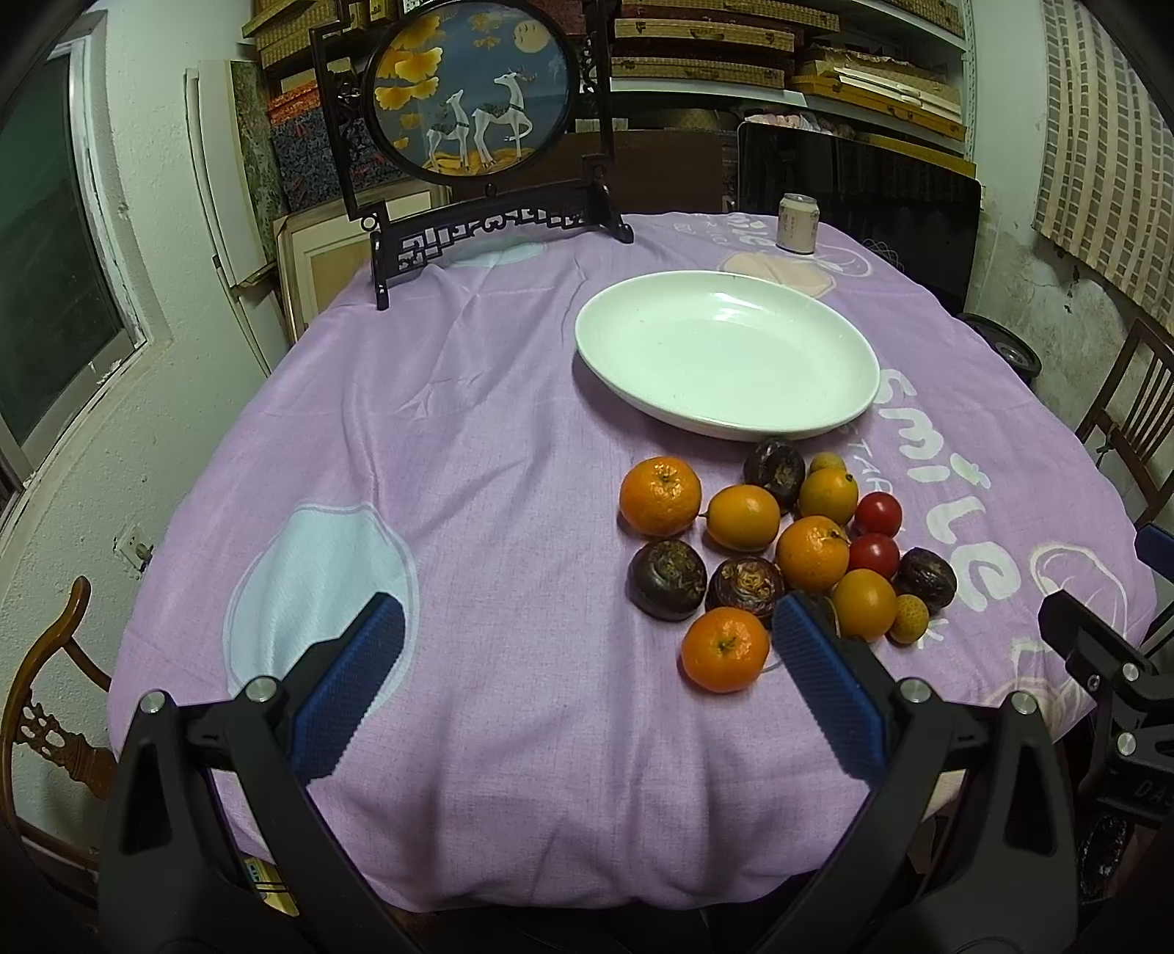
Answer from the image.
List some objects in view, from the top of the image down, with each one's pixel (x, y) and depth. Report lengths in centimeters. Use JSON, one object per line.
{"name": "black television", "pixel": [921, 216], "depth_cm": 102.6}
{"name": "beverage can", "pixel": [798, 219], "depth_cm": 55.3}
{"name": "white oval plate", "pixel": [724, 355], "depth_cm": 36.5}
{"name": "red cherry tomato", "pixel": [878, 512], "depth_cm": 21.7}
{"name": "red cherry tomato", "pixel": [878, 552], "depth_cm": 20.0}

